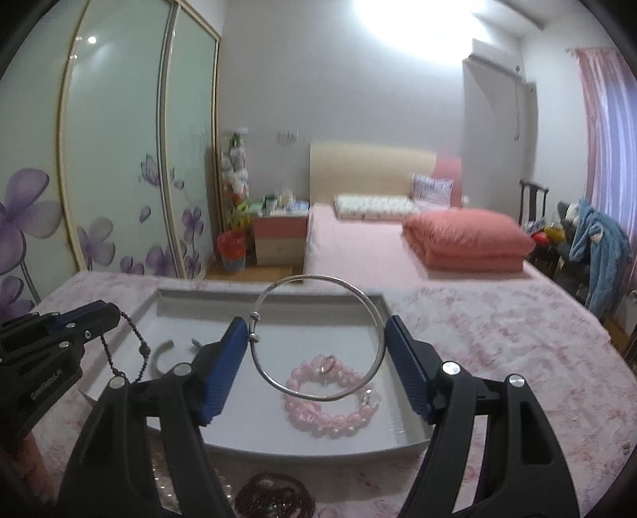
Query: Range to point [155, 369]? Reply in plain English.
Result: Looks like 207 millimeters.
Query: Do you think point [278, 457] or point [241, 61] is closer to the camera? Reply in plain English.
Result: Point [278, 457] is closest.
Query: Camera distance of point [227, 124]? Reply in plain English.
Result: Approximately 1906 millimeters.
Query: Nearer to camera: point [323, 99], or point [412, 446]? Reply in plain English.
Result: Point [412, 446] is the nearer one.
Query: Depth to point [345, 373], please. Reply in plain English.
Result: About 221 millimeters from the camera.
